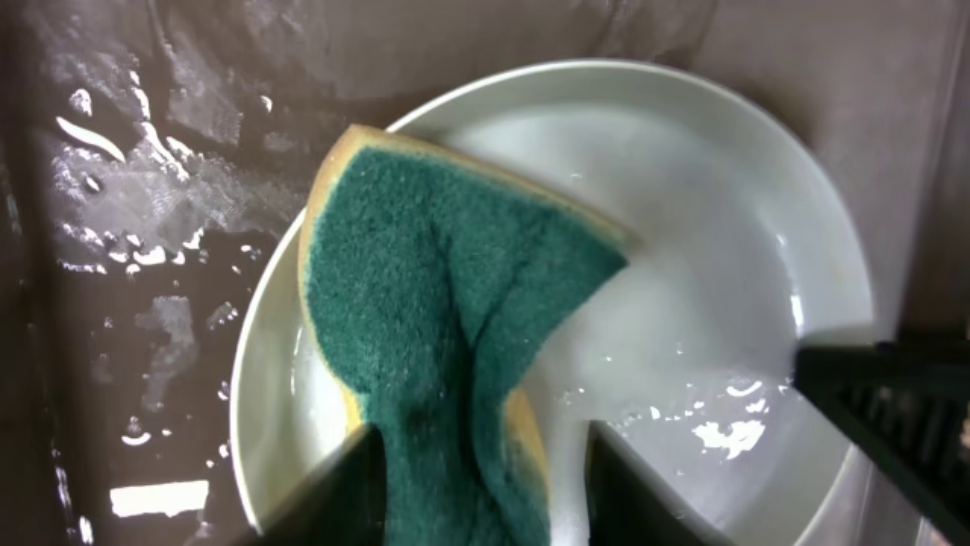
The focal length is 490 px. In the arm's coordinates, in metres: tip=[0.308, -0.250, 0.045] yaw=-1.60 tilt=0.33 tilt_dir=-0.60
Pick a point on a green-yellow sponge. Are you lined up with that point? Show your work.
Green-yellow sponge: pixel (456, 325)
Where the gripper would land: (464, 398)
Gap right in the picture ≈ -0.001 m
Gap up in the picture ≈ 0.017 m
Picture right, in the arm's axes = (cos(yaw), sin(yaw)) = (cos(-1.60), sin(-1.60)) = (-0.029, -1.000)
Picture up, in the arm's axes = (-sin(yaw), cos(yaw)) = (1.000, -0.029)
Move = gap right · picture right + gap up · picture up = -0.001 · (-0.029, -1.000) + 0.017 · (1.000, -0.029) = (0.017, 0.001) m
Goal = tip + move = (0.308, -0.250) + (0.017, 0.001) = (0.325, -0.249) m
Distance to move = √(0.017² + 0.001²) = 0.017 m
Lined up (within 0.02 m)? 0.017 < 0.02, so yes
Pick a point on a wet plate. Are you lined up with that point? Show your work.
Wet plate: pixel (728, 258)
Where the gripper would land: (464, 398)
Gap right in the picture ≈ 0.090 m
Gap up in the picture ≈ 0.028 m
Picture right, in the arm's axes = (cos(yaw), sin(yaw)) = (cos(-1.60), sin(-1.60)) = (-0.029, -1.000)
Picture up, in the arm's axes = (-sin(yaw), cos(yaw)) = (1.000, -0.029)
Move = gap right · picture right + gap up · picture up = 0.090 · (-0.029, -1.000) + 0.028 · (1.000, -0.029) = (0.025, -0.091) m
Goal = tip + move = (0.308, -0.250) + (0.025, -0.091) = (0.333, -0.341) m
Distance to move = √(0.025² + (-0.091)²) = 0.094 m
Lined up (within 0.02 m)? 0.094 ≥ 0.02, so no
